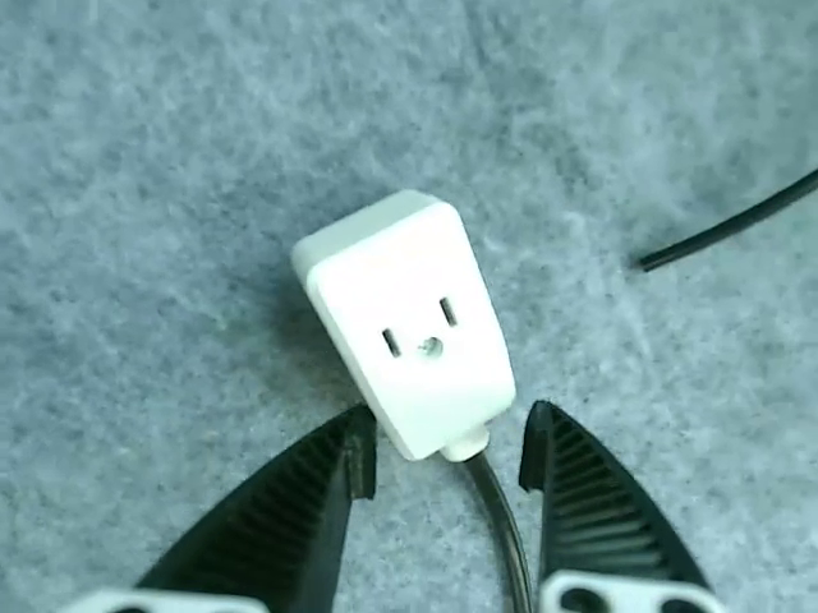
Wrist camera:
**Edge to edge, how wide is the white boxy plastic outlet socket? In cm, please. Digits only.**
2.9

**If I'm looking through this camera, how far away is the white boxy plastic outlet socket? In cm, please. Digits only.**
10.5

